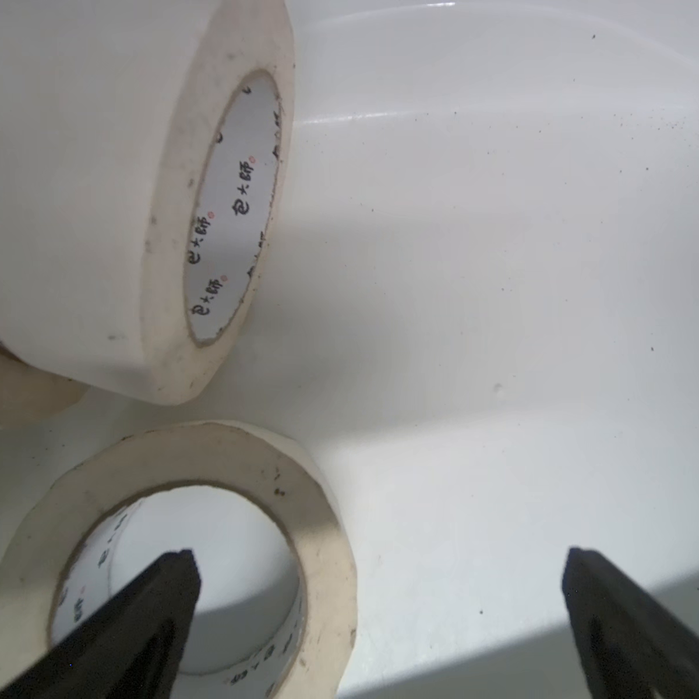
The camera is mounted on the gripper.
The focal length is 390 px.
How far is the roll @ column 109, row 147 displaced sideways from the gripper fingers, in mm? Digits only. Use signs: + is left.
46
What's the forward offset of the roll @ column 109, row 147 from the fingertips along the tool axis, in mm? Digits only.
14
Determine the vertical component, in the gripper camera image, of the roll @ column 109, row 147's offset from the gripper's pointing line. I need it in mm. Digits only. Positive means down.
-86
